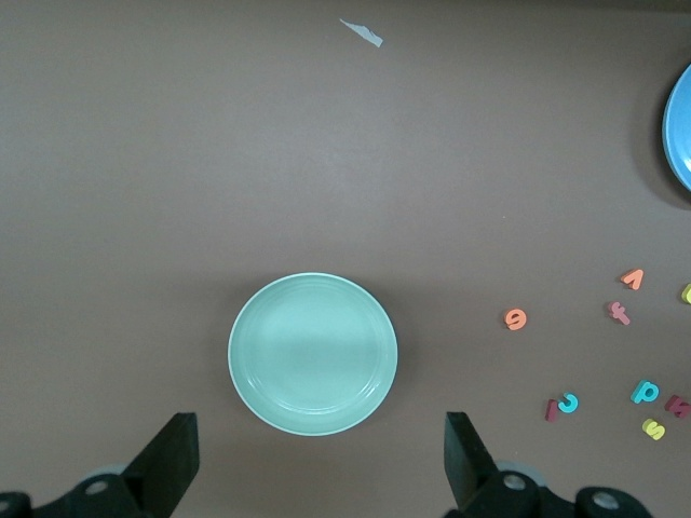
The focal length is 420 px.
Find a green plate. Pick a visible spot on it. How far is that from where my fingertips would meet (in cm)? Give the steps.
Where the fingertips would meet: at (322, 421), depth ≈ 16.4 cm
Green plate: at (313, 351), depth ≈ 51.2 cm
Forward = object depth − fingertip depth = 51.2 − 16.4 = 34.8 cm
Right of the fingertips ≈ -3.3 cm
Down from the fingertips ≈ 4.5 cm
Distance = √(forward² + right² + down²) = √(34.8² + (-3.3)² + 4.5²) = 35.2 cm
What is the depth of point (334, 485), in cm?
53.8
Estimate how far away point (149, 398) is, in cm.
51.7
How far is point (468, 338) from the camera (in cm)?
51.9
